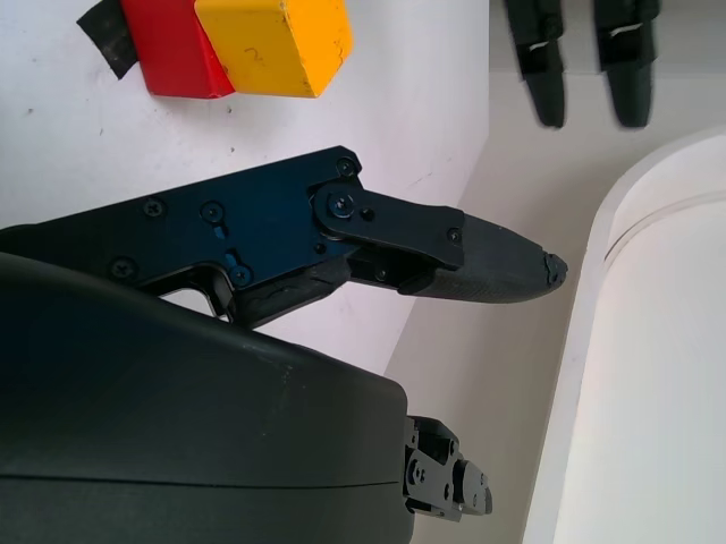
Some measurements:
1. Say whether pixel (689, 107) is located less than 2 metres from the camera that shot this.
yes
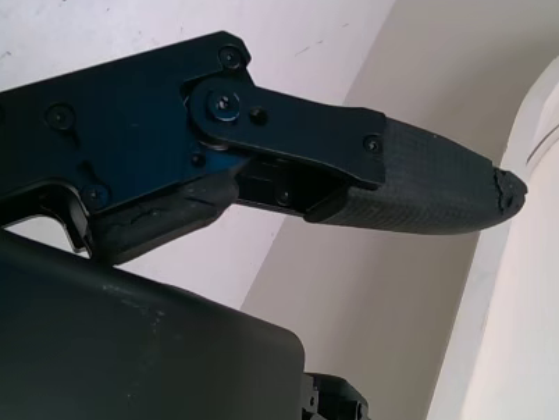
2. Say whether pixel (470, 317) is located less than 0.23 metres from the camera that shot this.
no
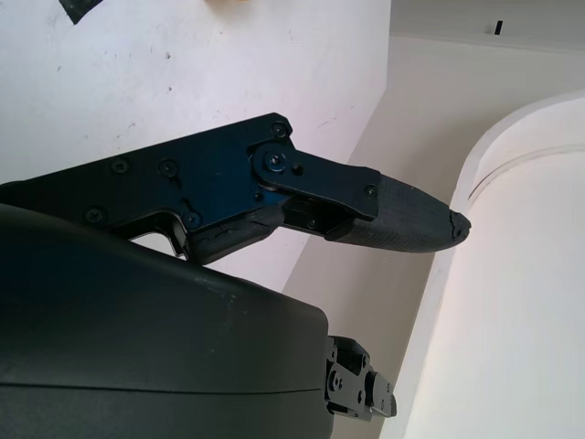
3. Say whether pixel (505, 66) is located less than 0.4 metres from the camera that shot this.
no
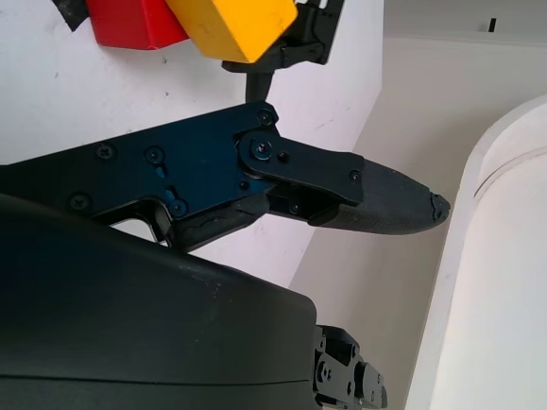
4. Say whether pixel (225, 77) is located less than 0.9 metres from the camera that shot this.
yes
